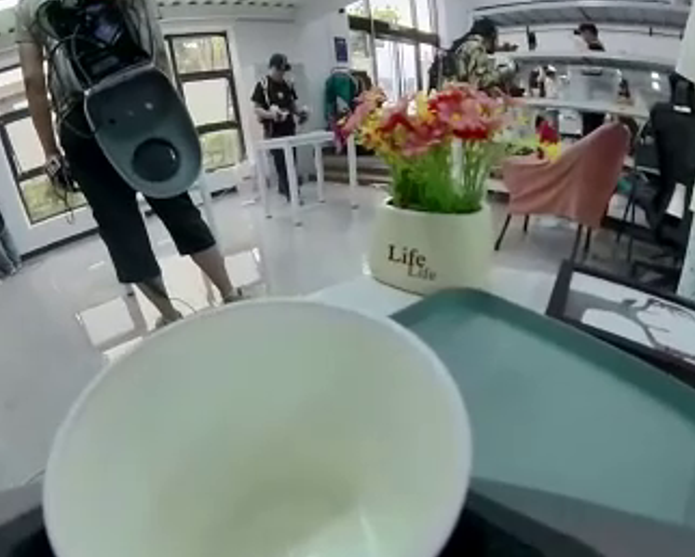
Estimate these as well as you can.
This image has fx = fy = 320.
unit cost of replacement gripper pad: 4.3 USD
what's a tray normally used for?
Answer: A tray is used for carrying or holding items such as food and dishes.
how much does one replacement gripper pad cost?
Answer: 4.3 USD
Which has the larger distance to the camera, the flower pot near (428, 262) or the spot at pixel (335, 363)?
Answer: the flower pot near (428, 262)
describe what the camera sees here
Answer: A large white round container sits in front of a green tray and a pot of pink, red and yellow flowers, with several people, tables and chairs in a bright room behind.
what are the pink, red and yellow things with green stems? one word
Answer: Flowers
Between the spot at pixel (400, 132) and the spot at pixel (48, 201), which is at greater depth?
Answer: the spot at pixel (48, 201)
